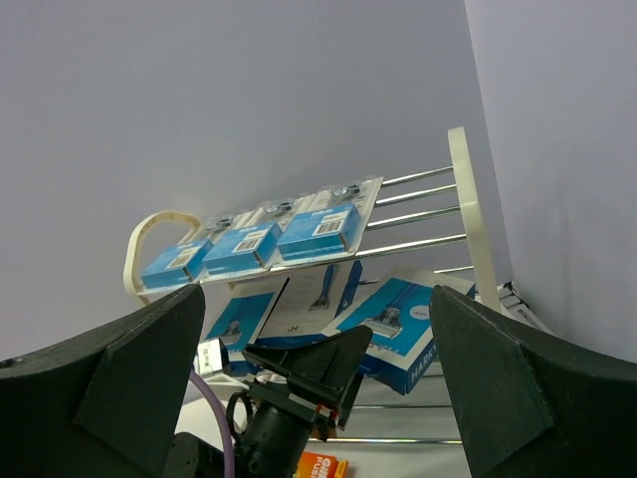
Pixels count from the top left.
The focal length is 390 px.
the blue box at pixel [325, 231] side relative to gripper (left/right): right
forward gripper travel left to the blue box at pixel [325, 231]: 19.4 centimeters
